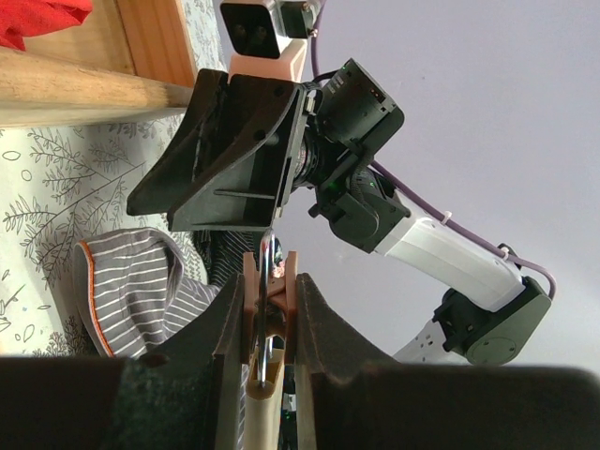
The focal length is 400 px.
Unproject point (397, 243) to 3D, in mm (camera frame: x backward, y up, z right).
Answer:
(-408, -18, 96)

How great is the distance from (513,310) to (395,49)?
588mm

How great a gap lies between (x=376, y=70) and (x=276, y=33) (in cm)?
61.2

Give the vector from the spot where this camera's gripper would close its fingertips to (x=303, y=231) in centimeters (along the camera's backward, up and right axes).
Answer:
(-75.0, 0.7, 1.7)

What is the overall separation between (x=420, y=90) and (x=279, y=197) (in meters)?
0.662

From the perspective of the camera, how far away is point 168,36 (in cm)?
31.3

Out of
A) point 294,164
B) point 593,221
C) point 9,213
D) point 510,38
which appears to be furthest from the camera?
point 593,221

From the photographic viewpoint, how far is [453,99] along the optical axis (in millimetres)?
844

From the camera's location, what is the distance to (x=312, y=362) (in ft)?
0.232

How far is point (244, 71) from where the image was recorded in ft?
0.946

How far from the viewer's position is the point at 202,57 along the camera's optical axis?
23.21 inches

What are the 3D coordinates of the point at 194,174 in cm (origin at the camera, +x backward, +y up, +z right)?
(-26.9, 3.4, -7.2)

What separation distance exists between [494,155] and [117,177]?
802 mm

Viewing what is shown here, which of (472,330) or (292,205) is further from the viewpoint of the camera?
(292,205)

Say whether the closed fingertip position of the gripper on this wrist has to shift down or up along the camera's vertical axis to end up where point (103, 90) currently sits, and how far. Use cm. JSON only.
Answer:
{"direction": "up", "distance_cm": 8.0}

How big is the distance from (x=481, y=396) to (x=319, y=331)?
0.059 meters

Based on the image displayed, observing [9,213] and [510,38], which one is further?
[510,38]

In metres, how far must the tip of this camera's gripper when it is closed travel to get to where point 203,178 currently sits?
0.106

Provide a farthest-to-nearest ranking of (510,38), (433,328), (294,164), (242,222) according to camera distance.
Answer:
(510,38), (433,328), (294,164), (242,222)

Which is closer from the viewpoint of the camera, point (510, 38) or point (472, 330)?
point (472, 330)

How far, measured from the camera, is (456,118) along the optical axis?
85.2cm

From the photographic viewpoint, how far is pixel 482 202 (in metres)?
0.886

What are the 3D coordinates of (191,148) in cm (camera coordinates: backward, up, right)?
(-26.4, 5.1, -7.2)

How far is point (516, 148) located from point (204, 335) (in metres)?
0.922

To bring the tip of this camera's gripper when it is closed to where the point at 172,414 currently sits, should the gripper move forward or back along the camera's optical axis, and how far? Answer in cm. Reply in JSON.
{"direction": "back", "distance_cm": 10.4}

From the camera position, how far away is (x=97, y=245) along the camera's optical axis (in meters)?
0.205

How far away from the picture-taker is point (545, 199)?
0.879 meters
